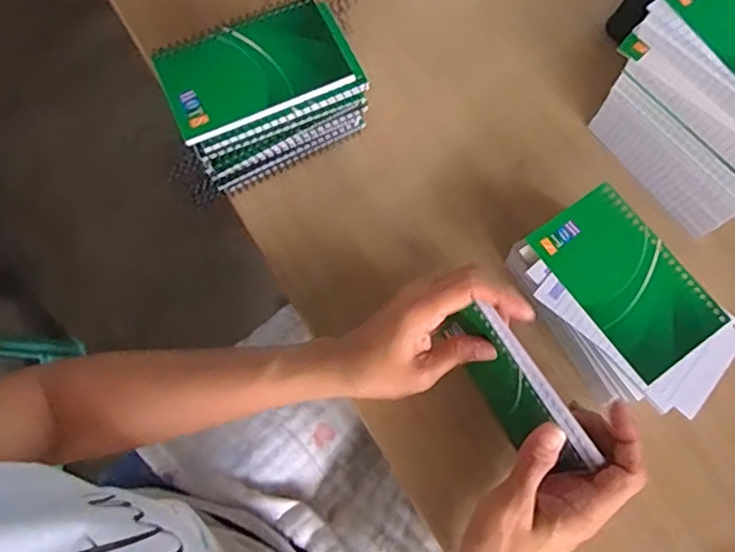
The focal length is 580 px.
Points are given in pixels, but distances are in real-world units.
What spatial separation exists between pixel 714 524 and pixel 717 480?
31mm

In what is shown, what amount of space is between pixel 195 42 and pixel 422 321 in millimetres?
271

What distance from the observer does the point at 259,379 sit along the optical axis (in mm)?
394

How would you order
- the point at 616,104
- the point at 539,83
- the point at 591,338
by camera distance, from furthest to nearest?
the point at 539,83 > the point at 616,104 > the point at 591,338

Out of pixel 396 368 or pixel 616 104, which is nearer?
pixel 396 368

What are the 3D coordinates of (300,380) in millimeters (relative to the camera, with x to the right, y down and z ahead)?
(-46, 71, 391)

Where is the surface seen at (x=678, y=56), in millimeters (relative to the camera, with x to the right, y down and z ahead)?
(205, -144, 378)

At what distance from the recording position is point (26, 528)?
0.758 ft

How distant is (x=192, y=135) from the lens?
0.409 metres

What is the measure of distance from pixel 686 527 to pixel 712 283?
0.186 meters

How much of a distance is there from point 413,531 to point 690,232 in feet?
1.216

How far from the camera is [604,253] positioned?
414 millimetres

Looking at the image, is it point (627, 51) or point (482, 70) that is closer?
point (627, 51)

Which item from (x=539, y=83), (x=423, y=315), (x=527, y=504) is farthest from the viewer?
(x=539, y=83)

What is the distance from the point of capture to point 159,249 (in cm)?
160.2

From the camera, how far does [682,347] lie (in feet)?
1.300

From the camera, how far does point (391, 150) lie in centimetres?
50.6

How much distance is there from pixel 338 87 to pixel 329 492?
1.310 ft

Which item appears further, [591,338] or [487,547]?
[591,338]

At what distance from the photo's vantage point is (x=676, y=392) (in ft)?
1.271

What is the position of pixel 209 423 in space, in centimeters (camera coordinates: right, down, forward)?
(-11.0, 10.2, 40.4)

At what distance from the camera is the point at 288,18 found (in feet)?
1.433

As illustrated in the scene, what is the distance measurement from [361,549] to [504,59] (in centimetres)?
48.7
